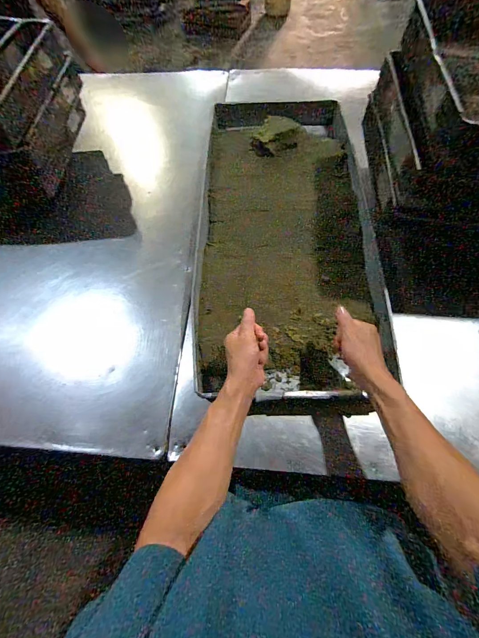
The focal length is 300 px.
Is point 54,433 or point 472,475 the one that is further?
point 54,433

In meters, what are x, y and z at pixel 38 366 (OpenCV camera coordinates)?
(-0.413, 0.097, 0.625)

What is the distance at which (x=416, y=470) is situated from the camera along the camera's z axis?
36.8 centimetres

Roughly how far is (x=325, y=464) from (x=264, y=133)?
0.81 meters

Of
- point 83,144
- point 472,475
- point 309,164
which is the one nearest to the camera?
point 472,475

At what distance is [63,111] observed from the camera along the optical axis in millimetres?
748

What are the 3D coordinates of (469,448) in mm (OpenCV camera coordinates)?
(411, 233, 533)

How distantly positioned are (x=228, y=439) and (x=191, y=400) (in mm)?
201

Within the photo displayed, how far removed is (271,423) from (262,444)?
0.04m

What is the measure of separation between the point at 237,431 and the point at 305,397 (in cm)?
15.4

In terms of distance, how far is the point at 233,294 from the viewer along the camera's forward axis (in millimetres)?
640

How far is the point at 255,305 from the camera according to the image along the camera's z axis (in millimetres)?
633

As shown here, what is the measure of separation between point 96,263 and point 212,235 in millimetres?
298

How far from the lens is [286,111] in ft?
2.72

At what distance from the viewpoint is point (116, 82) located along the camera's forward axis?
3.795 feet

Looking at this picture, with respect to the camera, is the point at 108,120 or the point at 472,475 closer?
the point at 472,475

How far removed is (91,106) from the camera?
1.13 metres

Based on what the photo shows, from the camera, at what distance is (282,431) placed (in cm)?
53.5

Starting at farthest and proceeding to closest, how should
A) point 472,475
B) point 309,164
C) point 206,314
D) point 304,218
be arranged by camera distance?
point 309,164 > point 304,218 > point 206,314 > point 472,475

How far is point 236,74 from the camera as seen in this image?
1.09m

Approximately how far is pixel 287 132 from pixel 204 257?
45.5 centimetres

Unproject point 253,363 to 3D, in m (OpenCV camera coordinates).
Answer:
(0.021, 0.069, 0.464)

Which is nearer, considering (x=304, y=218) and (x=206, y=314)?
(x=206, y=314)
